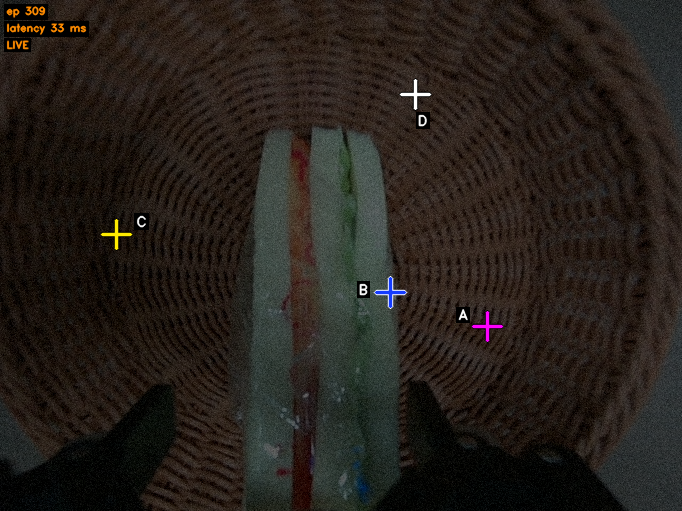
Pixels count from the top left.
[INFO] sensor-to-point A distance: 21.2 cm
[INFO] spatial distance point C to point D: 16.1 cm
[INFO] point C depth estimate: 20.6 cm
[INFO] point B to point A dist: 8.9 cm
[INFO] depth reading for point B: 14.9 cm
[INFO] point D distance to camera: 18.9 cm
